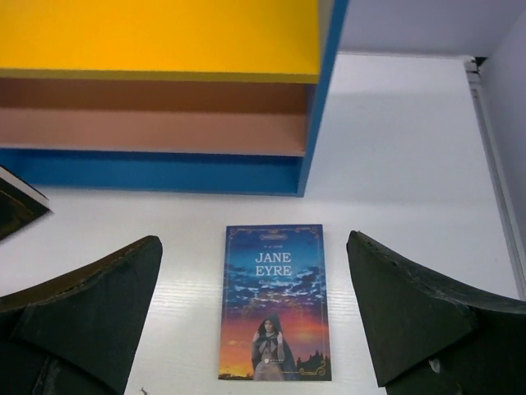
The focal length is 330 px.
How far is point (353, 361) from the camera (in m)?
0.435
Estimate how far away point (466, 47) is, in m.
0.628
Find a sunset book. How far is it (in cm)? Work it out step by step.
Pixel: (274, 322)
Edge pixels: (223, 302), (326, 302)
Span in the image = 326 - 223 = 103 px
Actual span: about 14.1 cm
Depth = focal length * actual span / span in the image = 330 * 14.1 / 103 = 45.2 cm
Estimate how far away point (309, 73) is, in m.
0.287
